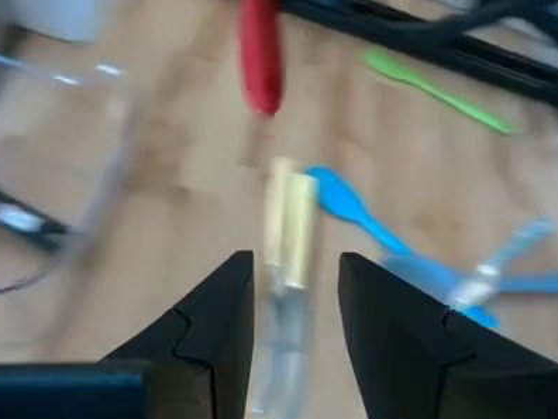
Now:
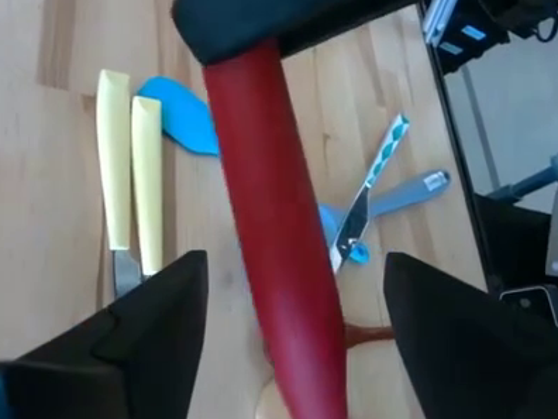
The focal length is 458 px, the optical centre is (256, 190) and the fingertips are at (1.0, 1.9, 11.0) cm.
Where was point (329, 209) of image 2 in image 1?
[446, 269]
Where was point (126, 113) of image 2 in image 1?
[286, 183]
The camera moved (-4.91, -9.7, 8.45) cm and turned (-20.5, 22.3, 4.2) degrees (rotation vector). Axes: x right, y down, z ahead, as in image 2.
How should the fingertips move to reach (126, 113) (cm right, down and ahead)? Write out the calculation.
Same point in image 1: (286, 183)
Lens distortion: small
Without the rotation = (286, 183) rotated by (20.5, -22.3, -4.2) degrees = (88, 8)
Parallax in y = 8 - 113 = -105 px
Pixels from centre = 8 - 190 = -182 px
Depth = (focal length * move down - pixels from centre * move ahead) / parallax = (458 * (-9.7) - (-182) * 8.45) / (-105) = (-4442.6 - (-1537.9)) / (-105) = -2904.7 / (-105) = 27.7 cm
Right of the camera = (x - centre x) * depth / focal length = (126 - 256) * 27.7 / 458 = -7.9 cm
Down from the camera = (y - centre y) * depth / focal length = (113 - 190) * 27.7 / 458 = -4.7 cm
Offset = (right, down, depth) - fingertips = (-7.9, -4.7, 27.7) - (1.0, 1.9, 11.0) = (-8.9, -6.6, 16.7) cm
Between the fingers? no
